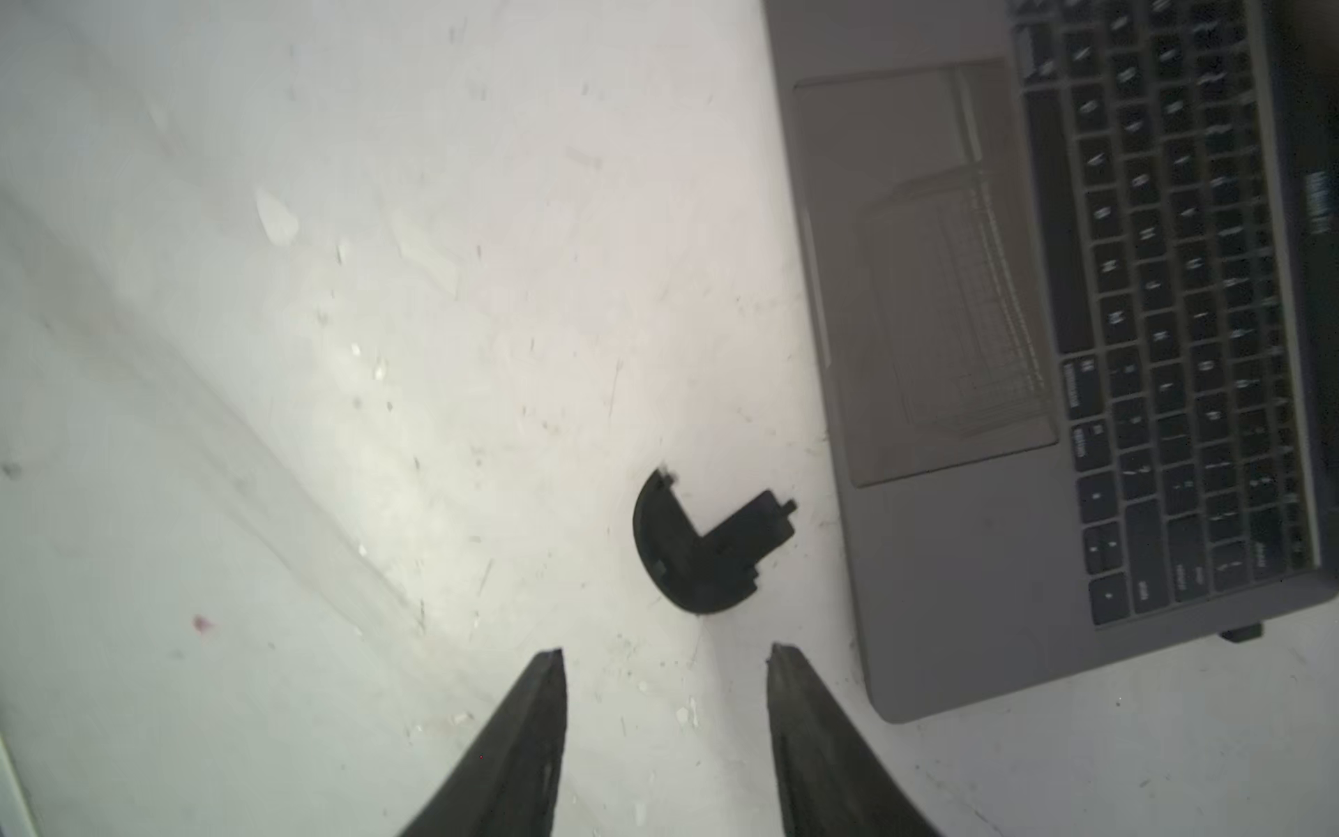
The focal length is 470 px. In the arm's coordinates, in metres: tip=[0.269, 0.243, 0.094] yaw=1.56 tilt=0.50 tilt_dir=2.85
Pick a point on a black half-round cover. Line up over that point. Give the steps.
Black half-round cover: at (697, 557)
Going straight down, the gripper lands at: (631, 561)
Error right in the image ~ 0.024 m
Error up in the image ~ 0.001 m
Image right, in the arm's axes = (cos(yaw), sin(yaw)) = (cos(1.56), sin(1.56)) = (0.011, 1.000)
Image up, in the arm's axes = (-sin(yaw), cos(yaw)) = (-1.000, 0.011)
Move = error right * image right + error up * image up = 0.024 * (0.011, 1.000) + 0.001 * (-1.000, 0.011) = (-0.001, 0.024) m
Goal = tip + move = (0.269, 0.243) + (-0.001, 0.024) = (0.268, 0.267) m
Distance to move = sqrt((-0.001)**2 + 0.024**2) = 0.024 m
Lined up before the move (within 0.02 m)? 0.024 >= 0.02, so no
